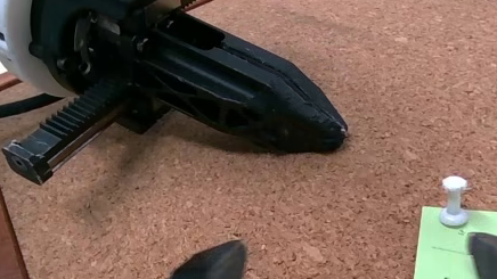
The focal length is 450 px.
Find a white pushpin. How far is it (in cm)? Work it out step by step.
Location: (454, 216)
Endpoints: (454, 175), (454, 226)
Size in pixels = 226 - 175 = 51 px
True size ≈ 1.4 cm
Distance = focal length * true size / size in pixels = 450 * 1.4 / 51 = 12.4 cm
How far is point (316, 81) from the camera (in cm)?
19.4
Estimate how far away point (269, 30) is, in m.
0.24
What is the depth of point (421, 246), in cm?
12.2
